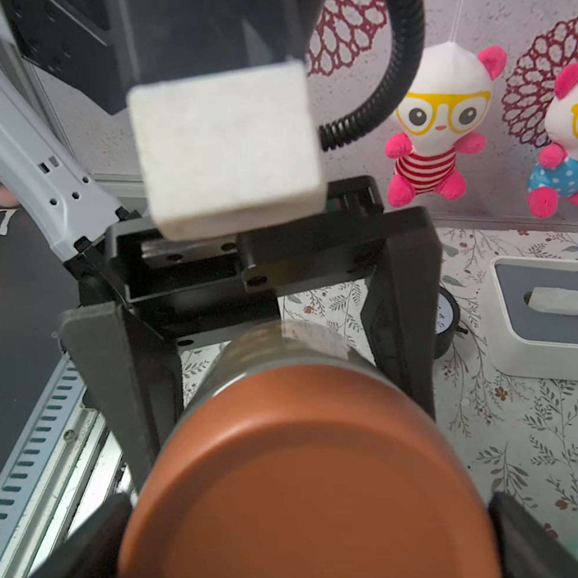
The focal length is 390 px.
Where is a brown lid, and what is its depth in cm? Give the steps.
Location: (309, 535)
Opposite edges: (135, 509), (484, 509)
Apparent size = 484 - 135 = 349 px
Actual size ≈ 6.8 cm
Distance = focal length × actual size / apparent size = 390 × 6.8 / 349 = 7.6 cm
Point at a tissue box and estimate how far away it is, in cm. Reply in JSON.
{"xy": [546, 345], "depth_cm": 40.8}
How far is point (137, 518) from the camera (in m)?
0.074
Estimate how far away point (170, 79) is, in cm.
5.6
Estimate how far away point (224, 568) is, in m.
0.075
